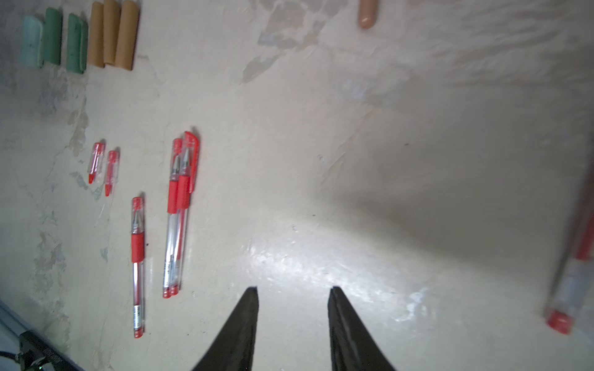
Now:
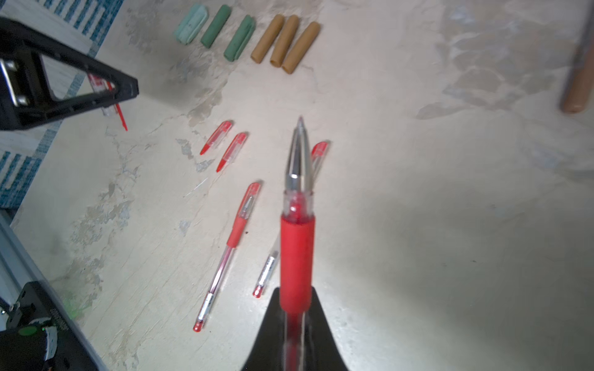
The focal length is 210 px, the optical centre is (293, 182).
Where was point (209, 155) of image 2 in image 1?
[98, 181]
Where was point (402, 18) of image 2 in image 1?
out of view
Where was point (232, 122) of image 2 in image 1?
[103, 142]
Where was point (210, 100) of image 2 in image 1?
[80, 123]
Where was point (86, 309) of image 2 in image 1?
[67, 342]
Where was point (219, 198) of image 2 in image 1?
[119, 219]
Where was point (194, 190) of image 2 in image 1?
[99, 218]
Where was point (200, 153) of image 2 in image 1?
[90, 182]
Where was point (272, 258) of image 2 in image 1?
[170, 261]
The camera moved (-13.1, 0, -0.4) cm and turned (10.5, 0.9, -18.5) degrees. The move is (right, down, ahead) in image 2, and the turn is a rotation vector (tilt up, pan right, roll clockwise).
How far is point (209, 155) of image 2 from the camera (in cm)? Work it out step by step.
Match in image 1: (98, 181)
Lens distortion: small
With the camera's turn undone = (98, 181) rotated by (-10.5, -0.9, 18.5) degrees = (98, 156)
Shift in x = 98 − 209 = -111 px
Pixels from centre = 98 − 293 = -195 px
Depth = (focal length × move right − pixels from centre × move ahead) / shift = (210 × (-13.1) − (-195) × (-0.4)) / (-111) = (-2751 − 78) / (-111) = -2829 / (-111) = 25.5 cm
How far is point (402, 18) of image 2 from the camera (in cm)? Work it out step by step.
Match in image 1: out of view, so can't triangulate
Estimated depth ≈ 20.8 cm
